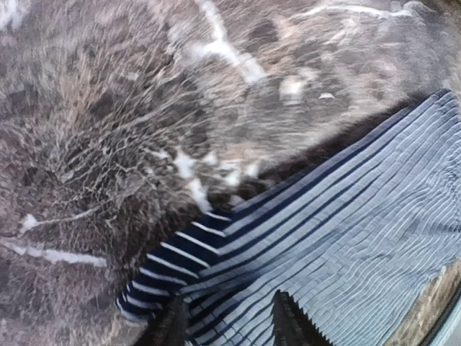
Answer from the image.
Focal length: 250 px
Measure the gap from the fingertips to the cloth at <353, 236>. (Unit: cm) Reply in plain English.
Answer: Something like 8.2 cm.
